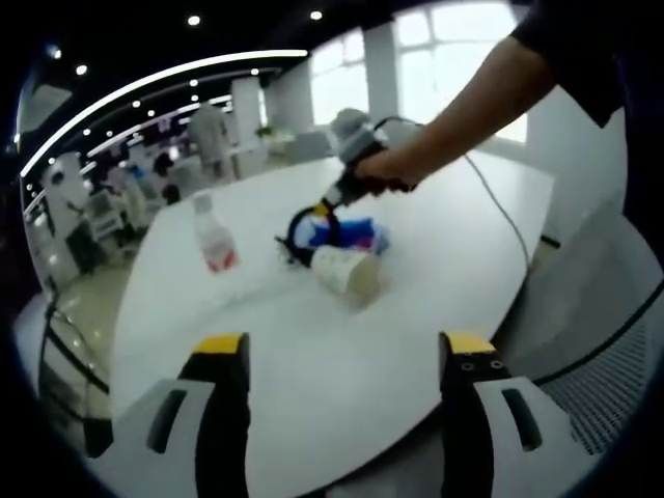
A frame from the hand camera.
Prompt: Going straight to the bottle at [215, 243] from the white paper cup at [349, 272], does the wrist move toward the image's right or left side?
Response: Left

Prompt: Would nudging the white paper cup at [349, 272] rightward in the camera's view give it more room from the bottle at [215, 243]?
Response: Yes

